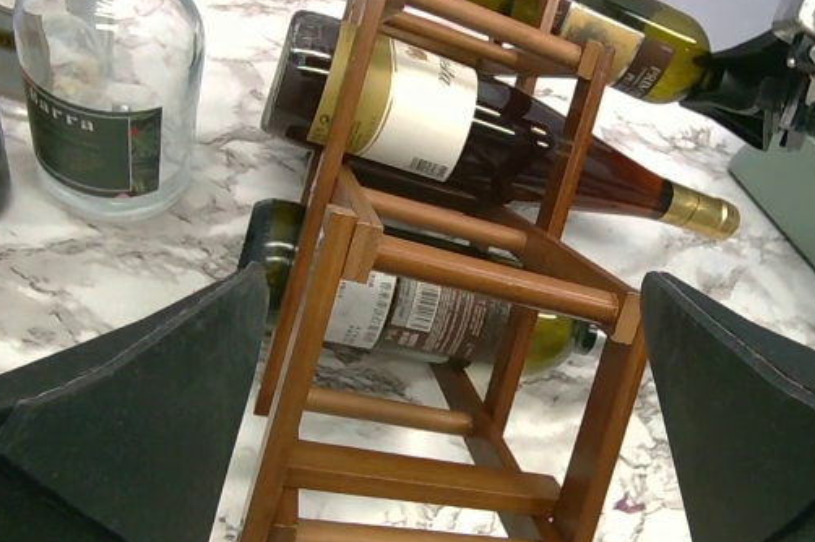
Does a push to the left in the image carry the olive-green bottle located at 395,315 away from or toward the wine bottle located at 658,43?
away from

Which side of the wine bottle located at 658,43, right or left from the camera's view, is farther from the olive-green bottle located at 395,315 for a hand to reach in?
right

